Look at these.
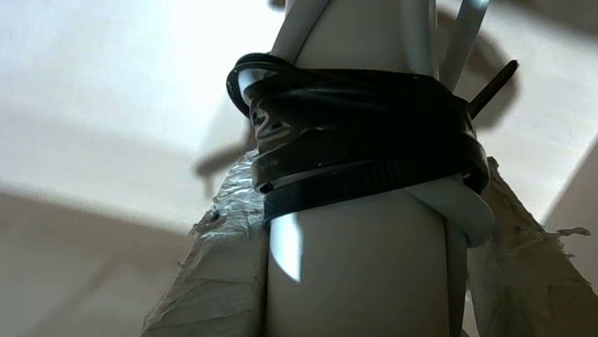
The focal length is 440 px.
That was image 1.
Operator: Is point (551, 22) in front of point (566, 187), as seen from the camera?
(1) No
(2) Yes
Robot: 2
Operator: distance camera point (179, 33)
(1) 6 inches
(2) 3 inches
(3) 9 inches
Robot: 3
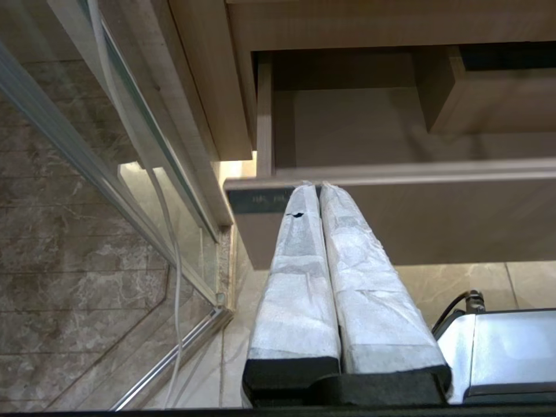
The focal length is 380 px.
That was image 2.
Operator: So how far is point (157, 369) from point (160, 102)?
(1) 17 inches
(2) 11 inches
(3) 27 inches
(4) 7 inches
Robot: 1
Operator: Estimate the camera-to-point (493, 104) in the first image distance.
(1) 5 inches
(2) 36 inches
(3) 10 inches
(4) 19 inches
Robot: 3
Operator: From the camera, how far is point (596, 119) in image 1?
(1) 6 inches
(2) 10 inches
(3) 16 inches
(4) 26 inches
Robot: 2
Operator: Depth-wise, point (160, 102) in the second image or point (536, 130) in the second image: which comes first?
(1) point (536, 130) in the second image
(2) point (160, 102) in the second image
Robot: 2
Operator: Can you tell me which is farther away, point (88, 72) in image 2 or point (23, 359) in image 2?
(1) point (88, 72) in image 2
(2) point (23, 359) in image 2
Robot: 2
